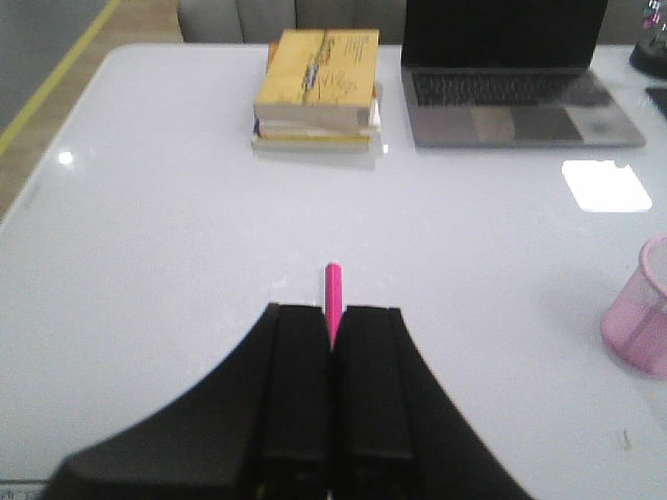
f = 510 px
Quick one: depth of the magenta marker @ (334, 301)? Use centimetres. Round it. 48 centimetres
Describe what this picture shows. A black gripper reaches over a white table toward a thin pink stick, with a stack of books, an open laptop, a white square and a pink cup around it.
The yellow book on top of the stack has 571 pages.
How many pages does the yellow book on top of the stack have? 571 pages
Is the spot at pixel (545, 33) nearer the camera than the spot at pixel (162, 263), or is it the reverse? the spot at pixel (162, 263)
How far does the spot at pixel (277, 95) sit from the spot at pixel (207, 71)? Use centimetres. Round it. 22 centimetres
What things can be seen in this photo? Books, laptop, sticky note, pink cup, pink stick, black gripper, table
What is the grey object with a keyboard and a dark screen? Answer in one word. Laptop
